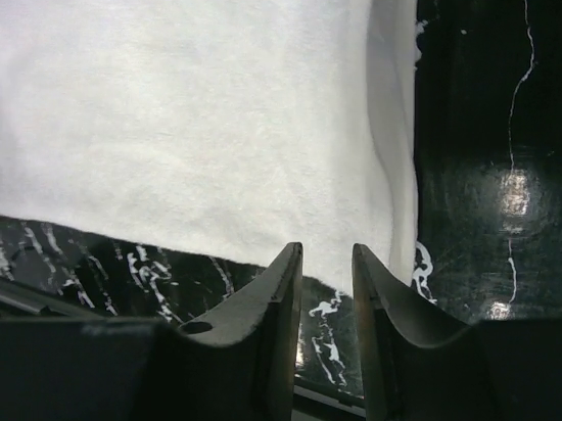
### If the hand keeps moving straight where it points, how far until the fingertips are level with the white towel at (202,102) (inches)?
Roughly 4.0 inches.

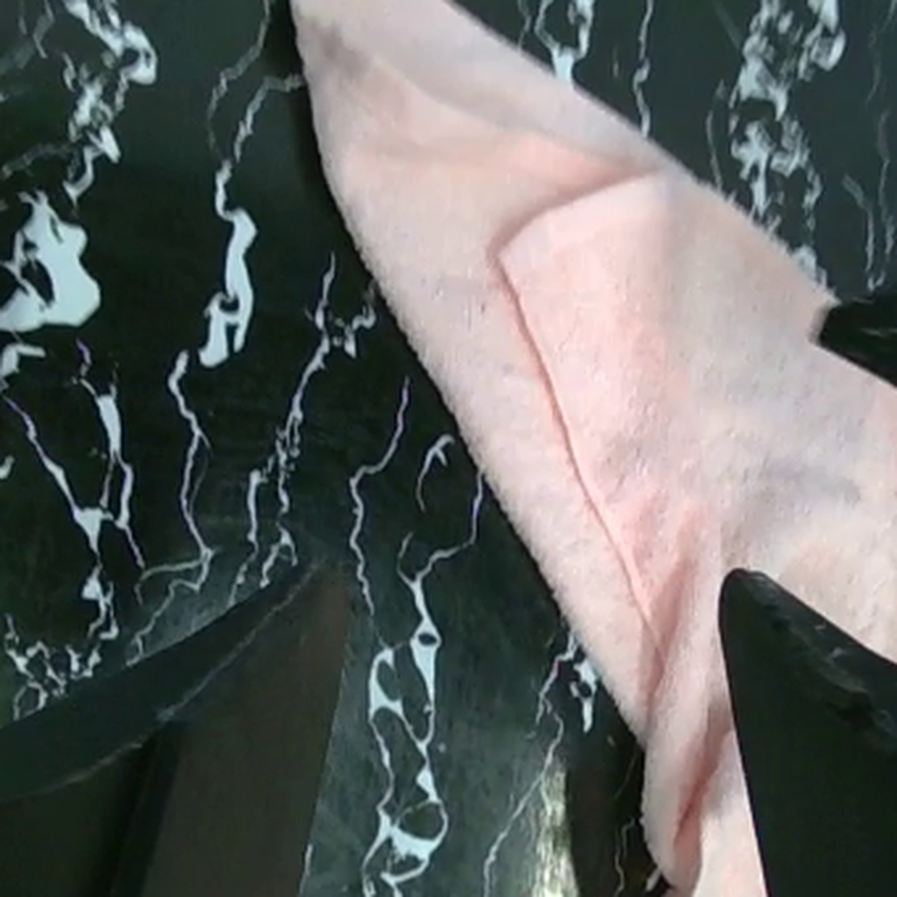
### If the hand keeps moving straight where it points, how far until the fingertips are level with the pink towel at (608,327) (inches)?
Roughly 8.3 inches.

